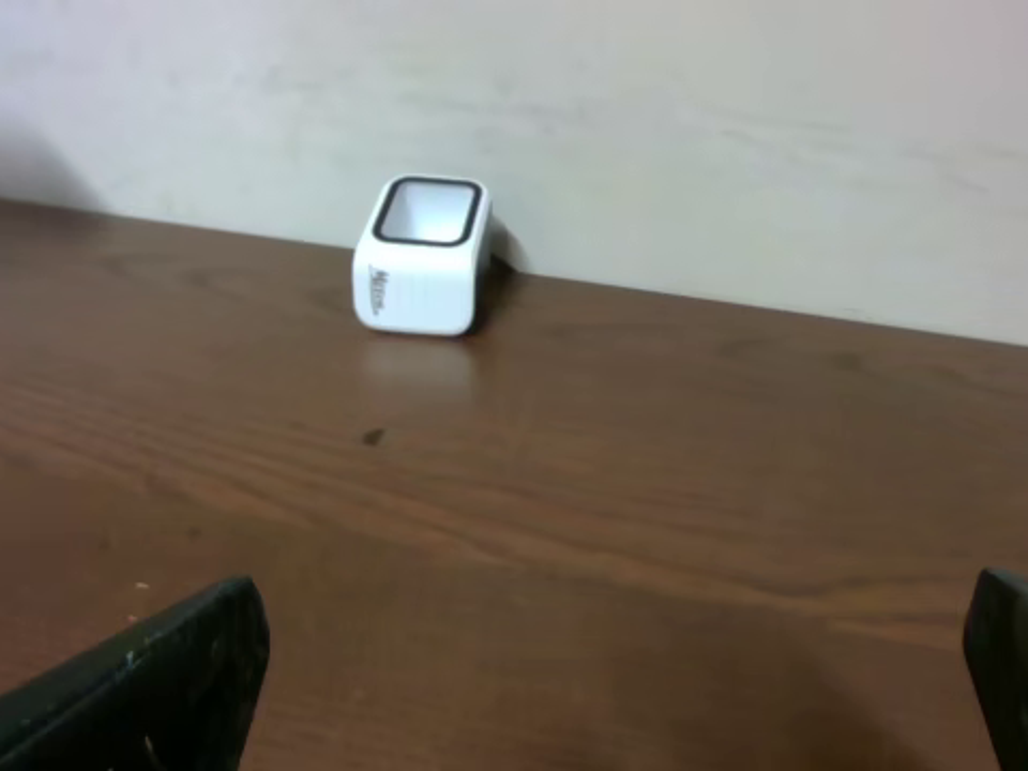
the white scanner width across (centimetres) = 9.1
